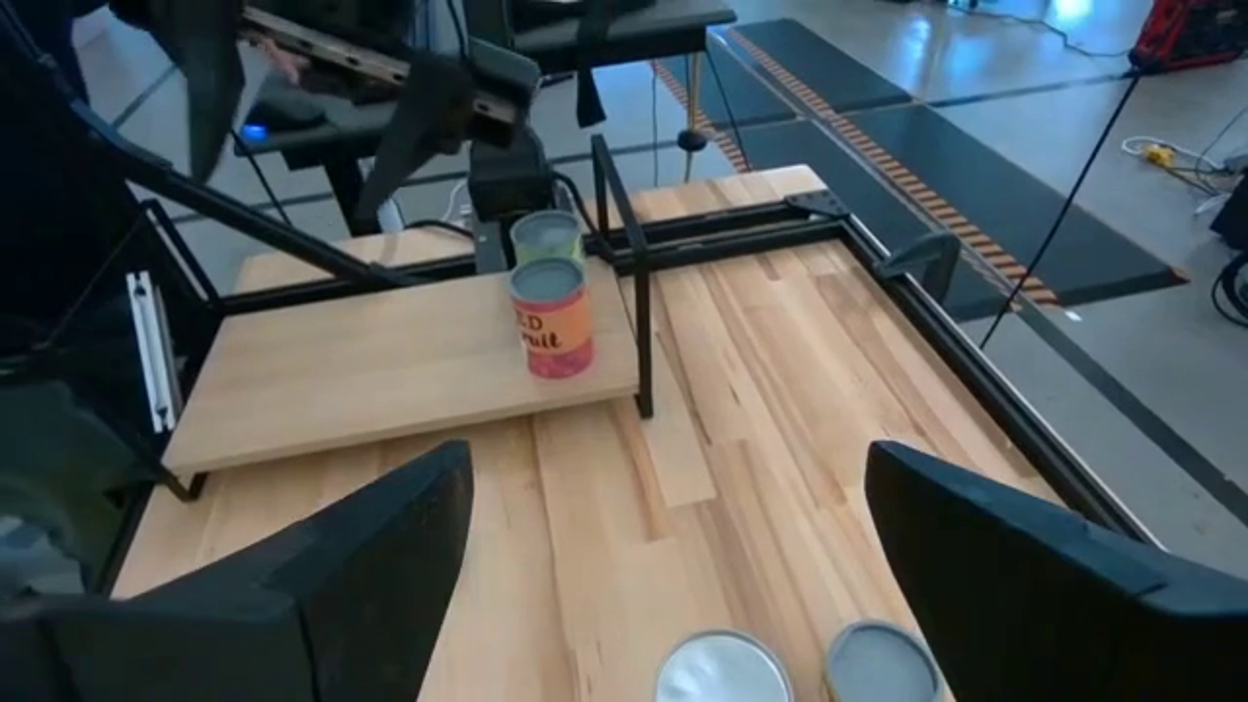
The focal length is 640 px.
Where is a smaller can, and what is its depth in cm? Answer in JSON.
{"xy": [543, 231], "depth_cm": 57.6}
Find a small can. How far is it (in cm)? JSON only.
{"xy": [548, 279], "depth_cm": 52.4}
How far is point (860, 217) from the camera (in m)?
2.408
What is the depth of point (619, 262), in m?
0.731
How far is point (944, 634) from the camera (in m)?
0.086
